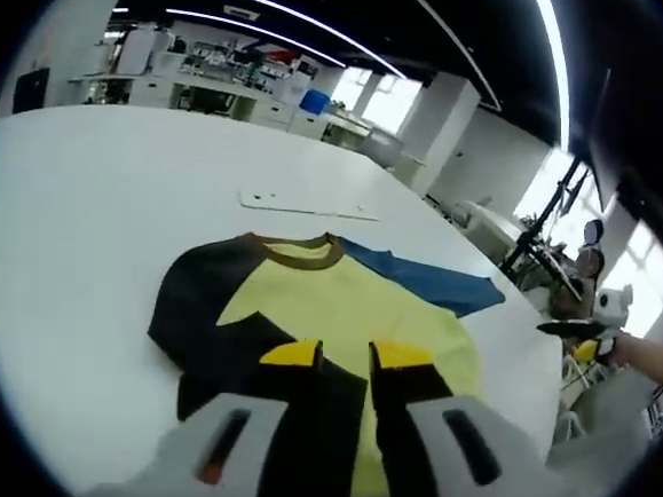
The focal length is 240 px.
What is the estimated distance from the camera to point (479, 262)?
2.017 feet

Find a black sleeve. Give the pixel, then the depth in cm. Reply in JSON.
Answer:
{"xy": [212, 315], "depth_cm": 17.9}

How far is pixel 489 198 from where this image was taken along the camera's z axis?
9.607 ft

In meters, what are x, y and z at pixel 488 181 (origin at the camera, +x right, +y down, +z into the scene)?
(3.279, -1.387, 4.142)

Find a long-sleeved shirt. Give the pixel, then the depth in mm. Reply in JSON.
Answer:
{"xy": [332, 309], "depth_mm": 246}

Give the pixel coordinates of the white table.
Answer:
(80, 223)

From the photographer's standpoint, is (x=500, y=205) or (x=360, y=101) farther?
(x=360, y=101)

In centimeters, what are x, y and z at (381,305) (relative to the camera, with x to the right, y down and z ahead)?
(6.1, 6.9, 28.4)

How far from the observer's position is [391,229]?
1.663ft

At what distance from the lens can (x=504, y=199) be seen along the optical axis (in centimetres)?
390.9

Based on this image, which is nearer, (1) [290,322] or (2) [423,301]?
(1) [290,322]

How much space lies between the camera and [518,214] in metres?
3.705

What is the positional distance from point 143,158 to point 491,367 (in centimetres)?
67.2

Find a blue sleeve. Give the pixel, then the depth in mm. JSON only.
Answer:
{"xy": [424, 283], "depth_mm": 377}

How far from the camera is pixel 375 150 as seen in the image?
102.71 inches

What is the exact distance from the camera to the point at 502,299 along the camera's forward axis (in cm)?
46.8

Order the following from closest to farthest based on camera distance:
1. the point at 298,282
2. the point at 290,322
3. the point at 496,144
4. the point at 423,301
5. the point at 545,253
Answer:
1. the point at 290,322
2. the point at 298,282
3. the point at 423,301
4. the point at 545,253
5. the point at 496,144

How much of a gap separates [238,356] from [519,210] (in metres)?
5.239

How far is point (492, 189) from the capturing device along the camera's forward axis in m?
4.080

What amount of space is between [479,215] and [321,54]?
6.440 m

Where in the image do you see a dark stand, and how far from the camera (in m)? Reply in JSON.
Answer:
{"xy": [529, 242], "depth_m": 0.725}

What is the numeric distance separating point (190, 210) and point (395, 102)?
6.229 metres

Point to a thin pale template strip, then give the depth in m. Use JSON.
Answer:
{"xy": [306, 210], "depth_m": 0.413}
